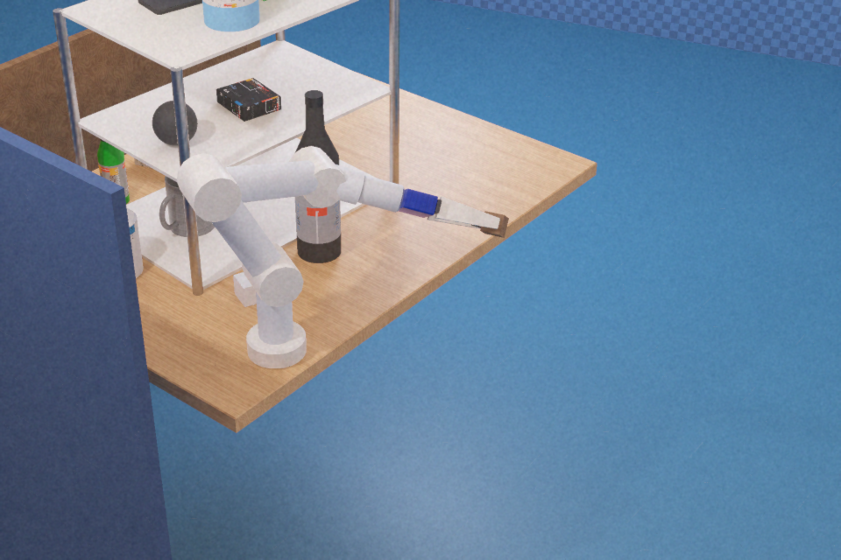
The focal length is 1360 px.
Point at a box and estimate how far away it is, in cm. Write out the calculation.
Pixel: (249, 99)
Edge pixels: (224, 106), (273, 92)
Size in pixels = sqrt((273 - 224)^2 + (106 - 92)^2) = 51 px
True size ≈ 8.6 cm
Distance = focal length * true size / size in pixels = 1360 * 8.6 / 51 = 229.3 cm
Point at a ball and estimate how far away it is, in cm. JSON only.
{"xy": [167, 122], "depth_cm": 217.2}
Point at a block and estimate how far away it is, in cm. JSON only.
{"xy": [244, 290], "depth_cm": 218.4}
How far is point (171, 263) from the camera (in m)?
2.293
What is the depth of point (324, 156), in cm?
210.8
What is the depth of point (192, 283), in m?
2.218
